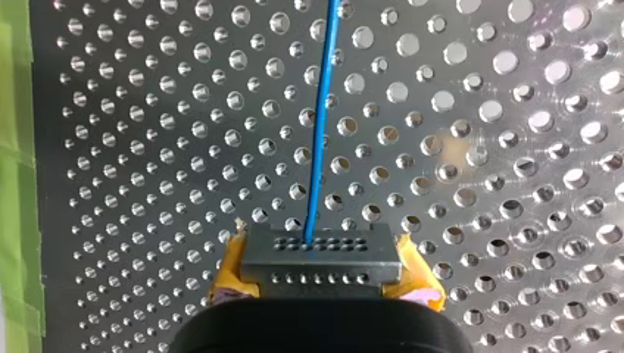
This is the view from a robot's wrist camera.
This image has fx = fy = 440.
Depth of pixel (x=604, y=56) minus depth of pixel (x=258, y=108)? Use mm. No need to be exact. -54
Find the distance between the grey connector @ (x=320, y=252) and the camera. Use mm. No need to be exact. 110
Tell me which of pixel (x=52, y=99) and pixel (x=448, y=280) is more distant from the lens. pixel (x=52, y=99)
